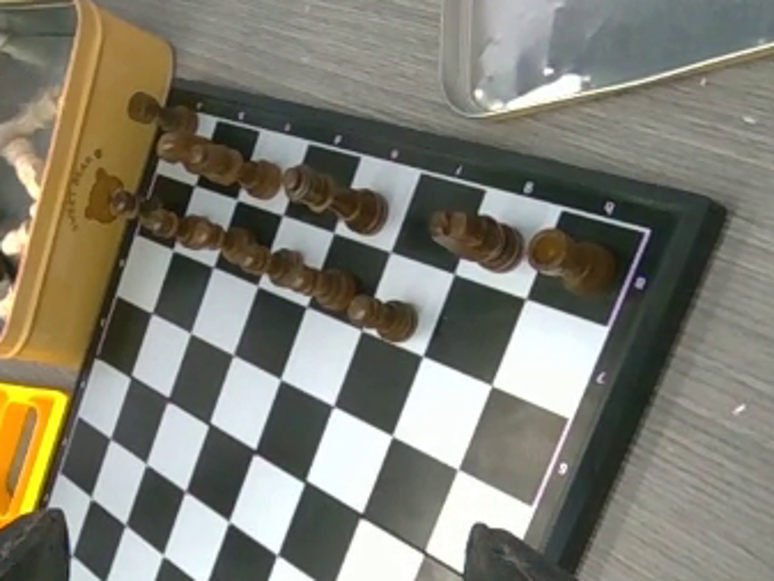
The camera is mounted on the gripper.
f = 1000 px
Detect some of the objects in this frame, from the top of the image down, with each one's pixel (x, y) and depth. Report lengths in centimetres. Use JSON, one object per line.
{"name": "brown wooden chess piece", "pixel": [143, 106], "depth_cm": 45.1}
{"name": "brown wooden chess piece", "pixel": [364, 212], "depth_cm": 37.9}
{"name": "brown wooden chess piece", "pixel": [485, 242], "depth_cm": 32.8}
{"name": "brown wooden chess piece", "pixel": [240, 246], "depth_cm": 42.4}
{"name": "brown wooden chess piece", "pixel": [586, 269], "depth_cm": 31.1}
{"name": "brown wooden chess piece", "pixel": [336, 290], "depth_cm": 38.6}
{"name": "brown wooden chess piece", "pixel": [391, 320], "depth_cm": 36.0}

